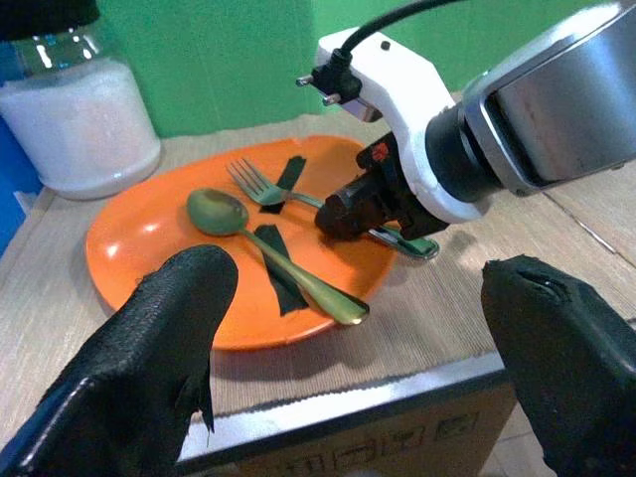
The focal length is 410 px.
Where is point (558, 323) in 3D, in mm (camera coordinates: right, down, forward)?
(42, 15, 71)

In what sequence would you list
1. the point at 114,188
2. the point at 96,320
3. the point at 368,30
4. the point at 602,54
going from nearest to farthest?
the point at 602,54, the point at 368,30, the point at 96,320, the point at 114,188

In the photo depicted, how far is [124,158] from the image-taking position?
1.171 feet

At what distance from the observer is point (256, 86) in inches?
16.68

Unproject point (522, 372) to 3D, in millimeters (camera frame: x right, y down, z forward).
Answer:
(41, 27, 82)

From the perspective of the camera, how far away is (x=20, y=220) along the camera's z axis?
34.0 cm

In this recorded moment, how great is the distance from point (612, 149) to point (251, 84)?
0.361 meters

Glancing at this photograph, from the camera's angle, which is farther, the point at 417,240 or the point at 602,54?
the point at 417,240

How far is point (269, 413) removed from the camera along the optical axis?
0.644 ft

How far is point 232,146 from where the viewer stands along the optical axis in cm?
41.6

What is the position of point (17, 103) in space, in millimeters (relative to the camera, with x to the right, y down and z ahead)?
(-232, -104, 305)

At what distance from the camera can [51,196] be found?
0.367 metres

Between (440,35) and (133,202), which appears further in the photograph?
(440,35)

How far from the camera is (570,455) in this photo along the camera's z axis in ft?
0.224

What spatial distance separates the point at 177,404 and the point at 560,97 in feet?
0.464

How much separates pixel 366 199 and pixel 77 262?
21.9 cm

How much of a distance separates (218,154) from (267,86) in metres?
0.107

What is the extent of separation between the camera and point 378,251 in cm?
25.7

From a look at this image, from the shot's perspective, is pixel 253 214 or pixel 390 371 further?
pixel 253 214

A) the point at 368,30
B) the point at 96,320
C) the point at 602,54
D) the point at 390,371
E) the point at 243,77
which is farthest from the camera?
the point at 243,77

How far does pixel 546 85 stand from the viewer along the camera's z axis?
13.2 centimetres

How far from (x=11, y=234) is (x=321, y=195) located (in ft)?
0.835

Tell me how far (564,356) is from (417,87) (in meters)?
0.153
